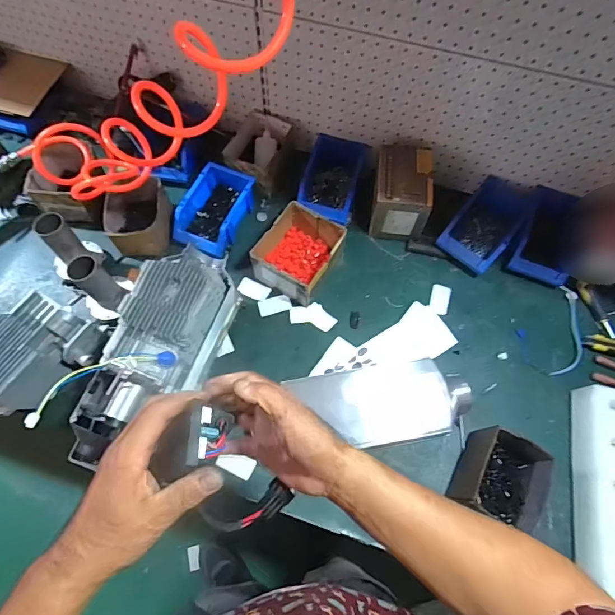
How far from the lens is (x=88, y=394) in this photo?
25.25 inches

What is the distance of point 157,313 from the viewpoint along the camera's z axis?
62.5cm

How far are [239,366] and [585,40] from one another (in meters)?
0.761

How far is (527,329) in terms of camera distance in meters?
0.816

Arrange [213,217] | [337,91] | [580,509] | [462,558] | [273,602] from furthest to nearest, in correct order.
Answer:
[213,217], [337,91], [580,509], [273,602], [462,558]

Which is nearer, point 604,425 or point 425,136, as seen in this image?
point 604,425

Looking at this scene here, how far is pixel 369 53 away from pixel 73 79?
734 mm

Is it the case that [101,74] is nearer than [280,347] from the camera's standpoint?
No

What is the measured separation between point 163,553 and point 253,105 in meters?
1.315

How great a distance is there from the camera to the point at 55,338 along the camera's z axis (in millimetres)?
714

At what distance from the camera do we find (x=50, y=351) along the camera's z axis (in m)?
0.711

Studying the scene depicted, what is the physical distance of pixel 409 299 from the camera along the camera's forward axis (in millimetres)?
838

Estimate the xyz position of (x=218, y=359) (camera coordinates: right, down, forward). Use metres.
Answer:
(-0.173, 0.101, 0.786)

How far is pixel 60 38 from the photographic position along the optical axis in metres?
0.917

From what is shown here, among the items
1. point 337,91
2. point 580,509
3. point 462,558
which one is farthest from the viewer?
point 337,91

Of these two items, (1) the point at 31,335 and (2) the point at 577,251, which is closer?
(1) the point at 31,335

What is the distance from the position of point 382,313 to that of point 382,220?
7.45 inches

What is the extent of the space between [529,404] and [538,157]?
466 millimetres

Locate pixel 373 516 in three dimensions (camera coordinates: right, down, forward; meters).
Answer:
(0.060, 0.188, 0.366)

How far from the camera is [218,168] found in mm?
879

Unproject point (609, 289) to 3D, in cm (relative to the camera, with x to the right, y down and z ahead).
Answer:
(59.9, -3.6, 80.5)

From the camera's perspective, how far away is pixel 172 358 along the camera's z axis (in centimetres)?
60.3

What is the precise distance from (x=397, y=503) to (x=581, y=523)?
517 mm
